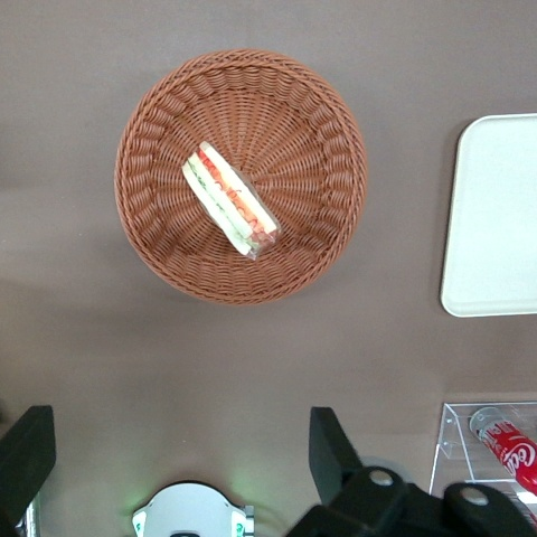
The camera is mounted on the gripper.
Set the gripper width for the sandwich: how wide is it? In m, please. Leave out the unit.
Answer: 0.055
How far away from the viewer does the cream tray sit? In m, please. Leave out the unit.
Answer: 0.566
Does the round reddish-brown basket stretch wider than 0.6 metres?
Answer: no
